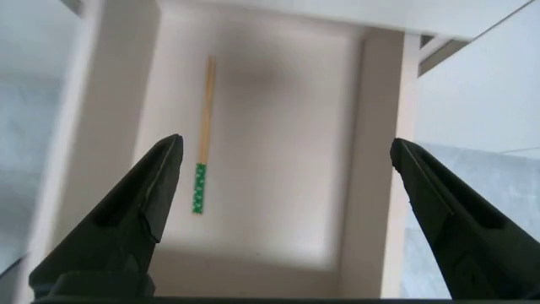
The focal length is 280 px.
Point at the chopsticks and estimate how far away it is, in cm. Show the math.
Pixel: (203, 134)
Endpoints: (197, 214), (211, 56)
Size in pixels = sqrt((211 - 197)^2 + (214 - 56)^2) = 159 px
Actual size: about 23.9 cm
Depth = focal length * actual size / size in pixels = 280 * 23.9 / 159 = 42.1 cm
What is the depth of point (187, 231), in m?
0.403
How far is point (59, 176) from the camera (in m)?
0.263
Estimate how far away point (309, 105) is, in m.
0.426
